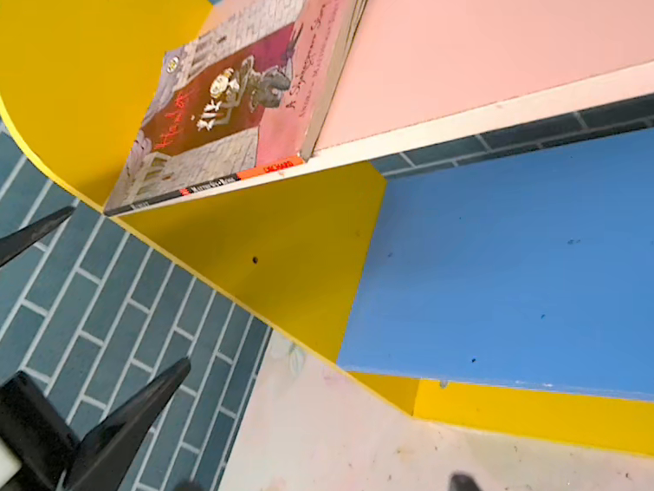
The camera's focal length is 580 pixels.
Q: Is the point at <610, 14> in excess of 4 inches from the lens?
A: yes
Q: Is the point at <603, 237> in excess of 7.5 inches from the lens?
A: yes
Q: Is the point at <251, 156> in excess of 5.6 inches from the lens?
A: yes
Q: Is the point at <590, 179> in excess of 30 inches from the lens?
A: no
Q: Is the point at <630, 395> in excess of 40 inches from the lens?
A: no
